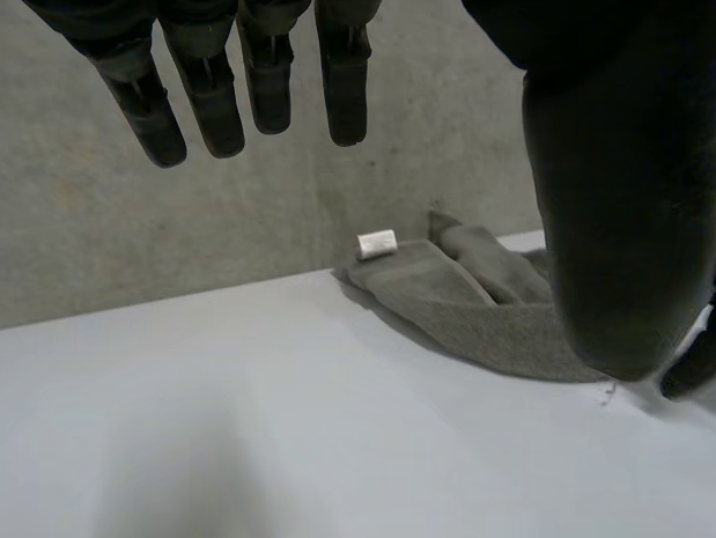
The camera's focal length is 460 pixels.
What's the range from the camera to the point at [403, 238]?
74.8 centimetres
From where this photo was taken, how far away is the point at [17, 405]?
40.9 centimetres
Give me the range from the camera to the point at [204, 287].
64.5 centimetres
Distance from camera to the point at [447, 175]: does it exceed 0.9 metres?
Nope
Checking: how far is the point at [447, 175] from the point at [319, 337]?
37.9 centimetres
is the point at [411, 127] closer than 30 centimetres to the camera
Nope
